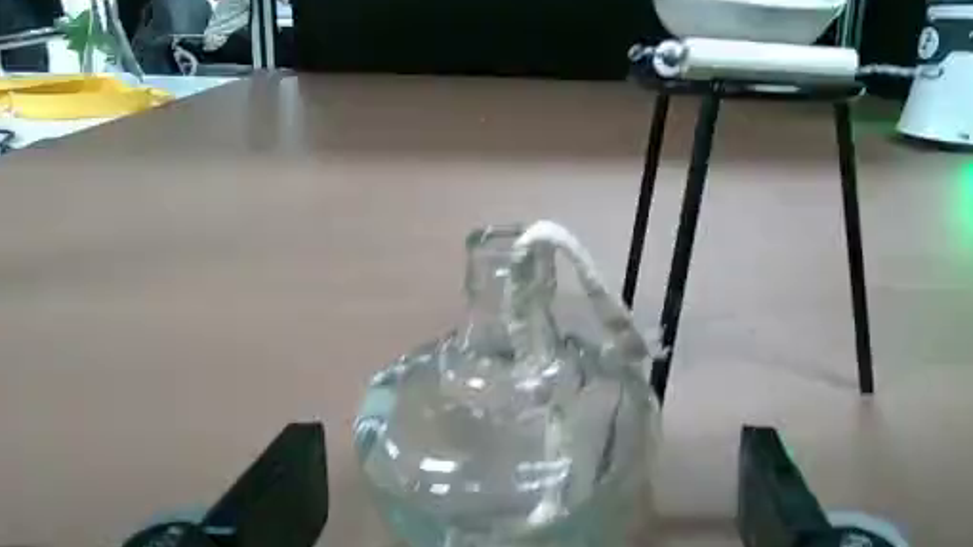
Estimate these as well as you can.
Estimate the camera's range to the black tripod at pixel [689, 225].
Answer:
23.4 centimetres
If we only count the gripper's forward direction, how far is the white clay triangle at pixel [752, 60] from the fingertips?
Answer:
7.8 centimetres
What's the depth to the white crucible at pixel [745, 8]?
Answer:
22.0 centimetres
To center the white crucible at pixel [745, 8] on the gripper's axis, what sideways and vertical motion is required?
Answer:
5.7 centimetres to the right and 9.8 centimetres up
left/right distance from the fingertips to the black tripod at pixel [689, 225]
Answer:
4.3 centimetres to the right
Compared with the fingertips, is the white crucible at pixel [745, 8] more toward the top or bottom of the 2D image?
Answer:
top
